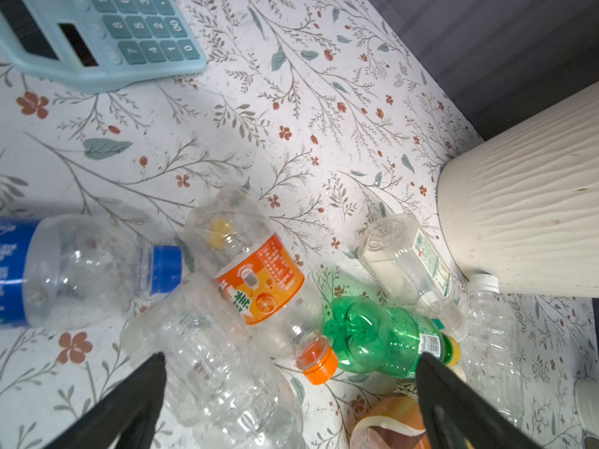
Prompt: how far apart the green bottle at (377,334) and the orange-label bottle at (261,279)
Measure in m.
Response: 0.111

Prompt: depth from camera for the orange-label bottle at (261,279)
Measure in m.
Response: 0.172

Prompt: From the camera, how far is the green bottle at (377,334)? Measure in m.
Response: 0.212

Prompt: is the camera less than 0.2 m away from point (379,176)
Response: no

Prompt: Report the depth value at point (331,156). Measure in m.
Response: 0.311

Prompt: Point (494,227) is how far from the camera? Measure in m.
Response: 0.331

